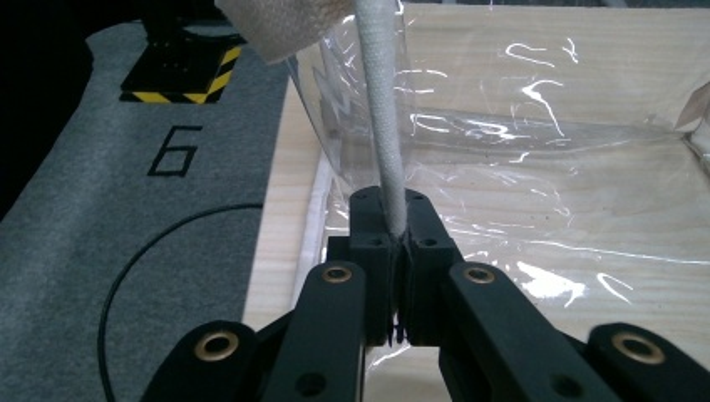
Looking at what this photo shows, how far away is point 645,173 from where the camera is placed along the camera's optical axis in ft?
0.758

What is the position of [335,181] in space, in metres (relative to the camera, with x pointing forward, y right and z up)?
(0.224, -0.012, 0.012)

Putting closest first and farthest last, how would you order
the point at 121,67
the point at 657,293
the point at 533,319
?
the point at 533,319 → the point at 657,293 → the point at 121,67

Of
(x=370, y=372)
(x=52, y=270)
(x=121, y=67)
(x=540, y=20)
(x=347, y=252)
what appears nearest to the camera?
(x=347, y=252)

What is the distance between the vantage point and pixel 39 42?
1076mm

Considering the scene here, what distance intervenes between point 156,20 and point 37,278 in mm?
819

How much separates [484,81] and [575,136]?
8.0 cm

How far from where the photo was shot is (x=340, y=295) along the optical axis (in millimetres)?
67

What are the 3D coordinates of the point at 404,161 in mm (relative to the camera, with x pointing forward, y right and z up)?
(236, 32, 25)

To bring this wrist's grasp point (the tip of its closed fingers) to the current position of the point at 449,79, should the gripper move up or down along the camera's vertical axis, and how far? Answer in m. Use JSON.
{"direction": "up", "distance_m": 0.104}

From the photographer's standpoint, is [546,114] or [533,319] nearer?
[533,319]

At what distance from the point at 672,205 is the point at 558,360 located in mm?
232

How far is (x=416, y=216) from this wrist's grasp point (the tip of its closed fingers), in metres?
0.019

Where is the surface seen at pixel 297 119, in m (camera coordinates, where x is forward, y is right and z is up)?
(0.259, -0.041, 0.058)

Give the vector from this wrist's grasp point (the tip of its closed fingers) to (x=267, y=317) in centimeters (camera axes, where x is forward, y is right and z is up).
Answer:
(6.1, -5.2, -4.9)

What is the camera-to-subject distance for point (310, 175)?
0.229 metres

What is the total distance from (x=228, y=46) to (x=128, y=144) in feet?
1.827

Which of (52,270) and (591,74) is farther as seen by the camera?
(52,270)

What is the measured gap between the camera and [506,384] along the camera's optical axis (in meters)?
0.050

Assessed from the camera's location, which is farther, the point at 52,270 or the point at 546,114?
the point at 52,270

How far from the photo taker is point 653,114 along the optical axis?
0.873ft

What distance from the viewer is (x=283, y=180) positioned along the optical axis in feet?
0.740

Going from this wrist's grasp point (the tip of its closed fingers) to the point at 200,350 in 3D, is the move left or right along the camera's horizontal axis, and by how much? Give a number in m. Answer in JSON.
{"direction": "left", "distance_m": 0.034}

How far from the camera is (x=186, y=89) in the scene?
120.9cm

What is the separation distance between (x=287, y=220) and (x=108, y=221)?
96.8 centimetres

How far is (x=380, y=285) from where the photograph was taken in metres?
0.082

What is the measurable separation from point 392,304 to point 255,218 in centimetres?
91.4
